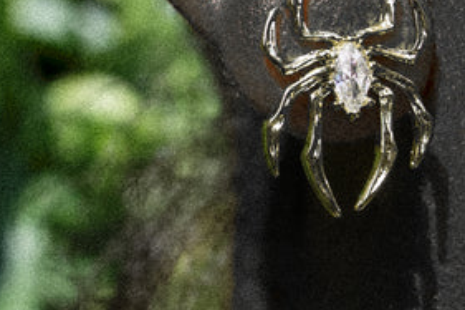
How much does the spider leg at (316,153) measure along its longest side?
-> 1.3 cm
how far away is the clear gemstone at (351,77) from the camera in this shot
(A) 27.0 cm (B) 5.1 cm (C) 15.5 cm (D) 8.9 cm
-> (C)
Quick check: width of the spider leg at (316,153)?
-> 0.2 cm
